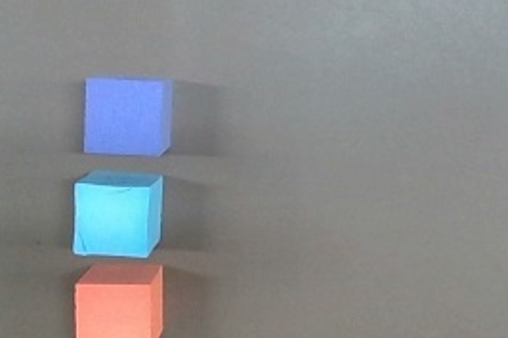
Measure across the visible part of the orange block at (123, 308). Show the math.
Real size ≈ 6.9 cm
Opposite edges: (75, 308), (161, 308)
Size in pixels = 161 - 75 = 86 px
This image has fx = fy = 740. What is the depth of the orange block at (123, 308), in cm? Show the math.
Depth = focal length · real size / size in pixels = 740 · 6.9 / 86 = 59.4 cm
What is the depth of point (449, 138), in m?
0.650
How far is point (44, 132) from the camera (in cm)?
64.5
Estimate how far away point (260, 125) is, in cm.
64.8
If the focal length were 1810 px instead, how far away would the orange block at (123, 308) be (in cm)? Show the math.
Depth = focal length · real size / size in pixels = 1810 · 6.9 / 86 = 145.2 cm
